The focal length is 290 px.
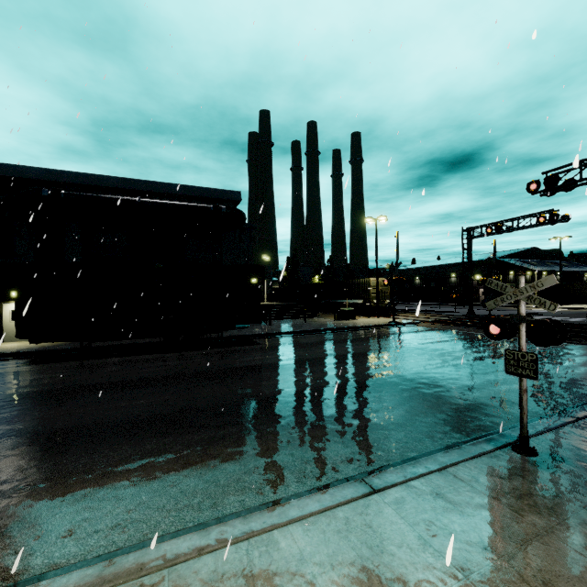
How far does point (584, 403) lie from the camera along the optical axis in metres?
7.18

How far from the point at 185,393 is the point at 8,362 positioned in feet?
35.9

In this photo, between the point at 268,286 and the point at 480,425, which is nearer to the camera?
the point at 480,425

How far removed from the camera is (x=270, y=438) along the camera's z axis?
589cm

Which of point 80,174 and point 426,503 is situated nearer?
point 426,503

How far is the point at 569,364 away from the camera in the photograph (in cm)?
1108

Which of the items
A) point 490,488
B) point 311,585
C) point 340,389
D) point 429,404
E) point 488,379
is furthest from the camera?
point 488,379

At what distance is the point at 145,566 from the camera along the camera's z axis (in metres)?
2.85

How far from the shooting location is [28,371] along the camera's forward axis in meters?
11.7

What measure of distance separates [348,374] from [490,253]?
64.5 meters

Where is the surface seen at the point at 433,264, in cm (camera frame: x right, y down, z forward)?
(3022, -624, 6341)

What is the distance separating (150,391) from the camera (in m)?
9.01

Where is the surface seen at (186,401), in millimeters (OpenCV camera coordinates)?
(-2941, 2966, 8078)

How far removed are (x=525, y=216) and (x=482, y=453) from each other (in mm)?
28240

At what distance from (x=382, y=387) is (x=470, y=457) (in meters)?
4.32

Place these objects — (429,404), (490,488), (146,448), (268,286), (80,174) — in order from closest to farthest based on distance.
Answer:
(490,488), (146,448), (429,404), (80,174), (268,286)

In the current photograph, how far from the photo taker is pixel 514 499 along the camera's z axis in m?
3.68

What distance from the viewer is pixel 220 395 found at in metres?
8.46

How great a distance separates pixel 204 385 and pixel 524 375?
8242 millimetres

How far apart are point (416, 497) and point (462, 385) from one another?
6.26 m

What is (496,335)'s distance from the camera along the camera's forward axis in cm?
499

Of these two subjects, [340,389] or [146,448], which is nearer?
[146,448]

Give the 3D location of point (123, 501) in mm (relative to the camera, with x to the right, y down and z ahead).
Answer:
(-2421, 2956, 4176)
